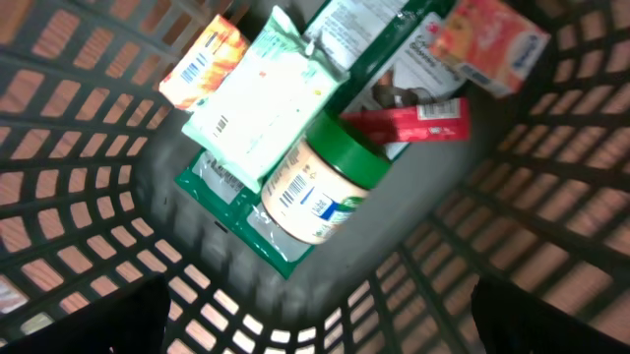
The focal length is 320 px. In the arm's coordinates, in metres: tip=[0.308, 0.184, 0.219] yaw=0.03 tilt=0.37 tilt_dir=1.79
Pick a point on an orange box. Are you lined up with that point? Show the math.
Orange box: pixel (490, 43)
Spot straight below the gripper: (328, 209)
Offset right in the picture ≈ 0.121 m
Offset up in the picture ≈ 0.123 m
Picture right, in the arm's axes = (cos(yaw), sin(yaw)) = (cos(0.03), sin(0.03)) = (1.000, 0.030)
Picture up, in the arm's axes = (-sin(yaw), cos(yaw)) = (-0.030, 1.000)
Move = offset right · picture right + offset up · picture up = 0.121 · (1.000, 0.030) + 0.123 · (-0.030, 1.000) = (0.117, 0.127) m
New position = tip + move = (0.308, 0.184) + (0.117, 0.127) = (0.425, 0.311) m
Length of the move = √(0.117² + 0.127²) = 0.173 m
Lined up (within 0.02 m)? 0.173 ≥ 0.02, so no
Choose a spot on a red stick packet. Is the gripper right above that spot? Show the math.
Red stick packet: pixel (436, 122)
Spot straight below the gripper: (328, 209)
Offset right in the picture ≈ 0.084 m
Offset up in the picture ≈ 0.065 m
Picture right, in the arm's axes = (cos(yaw), sin(yaw)) = (cos(0.03), sin(0.03)) = (1.000, 0.030)
Picture up, in the arm's axes = (-sin(yaw), cos(yaw)) = (-0.030, 1.000)
Move = offset right · picture right + offset up · picture up = 0.084 · (1.000, 0.030) + 0.065 · (-0.030, 1.000) = (0.082, 0.068) m
New position = tip + move = (0.308, 0.184) + (0.082, 0.068) = (0.390, 0.252) m
Length of the move = √(0.082² + 0.068²) = 0.107 m
Lined up (within 0.02 m)? 0.107 ≥ 0.02, so no
